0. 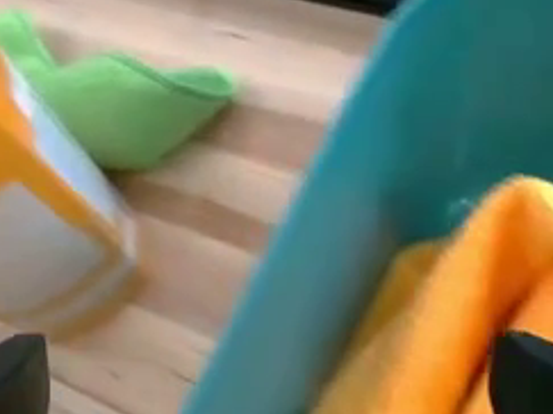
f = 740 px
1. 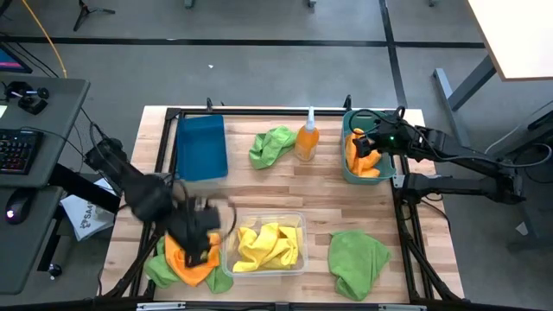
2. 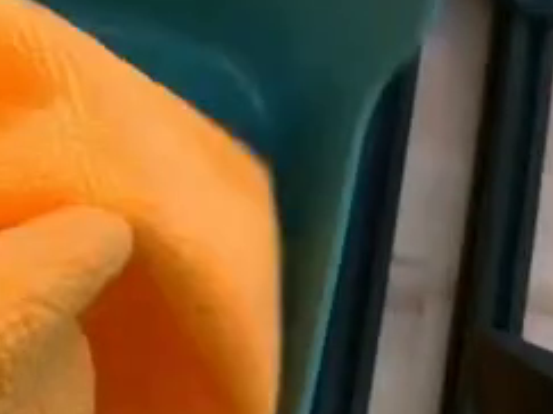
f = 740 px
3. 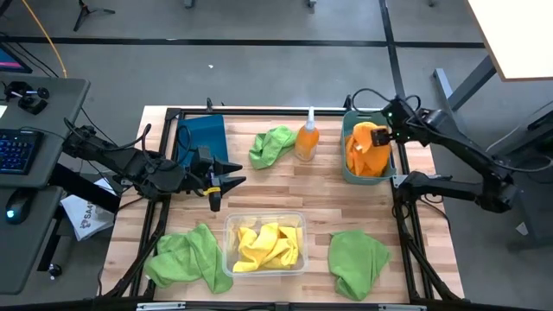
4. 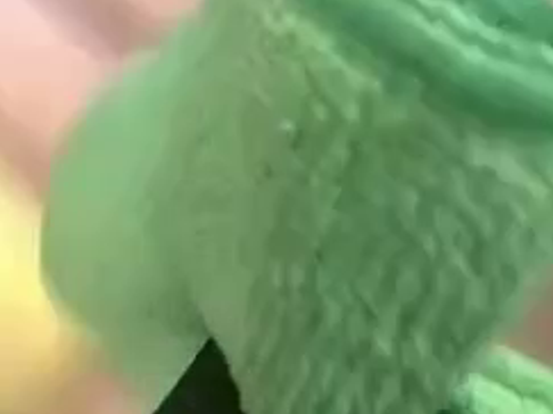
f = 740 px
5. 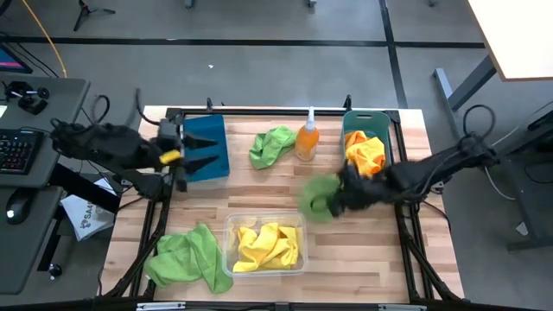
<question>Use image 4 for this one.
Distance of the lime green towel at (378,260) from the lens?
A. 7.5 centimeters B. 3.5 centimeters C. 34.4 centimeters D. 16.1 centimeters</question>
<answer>A</answer>
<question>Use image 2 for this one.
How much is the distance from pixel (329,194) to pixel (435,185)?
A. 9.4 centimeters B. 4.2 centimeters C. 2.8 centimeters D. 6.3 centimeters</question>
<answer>A</answer>
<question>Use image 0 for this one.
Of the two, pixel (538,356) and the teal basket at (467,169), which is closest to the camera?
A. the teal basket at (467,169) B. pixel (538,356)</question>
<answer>B</answer>
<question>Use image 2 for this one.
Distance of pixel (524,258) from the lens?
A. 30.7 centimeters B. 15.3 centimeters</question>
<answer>A</answer>
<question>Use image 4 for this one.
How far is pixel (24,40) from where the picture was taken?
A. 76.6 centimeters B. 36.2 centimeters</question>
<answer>B</answer>
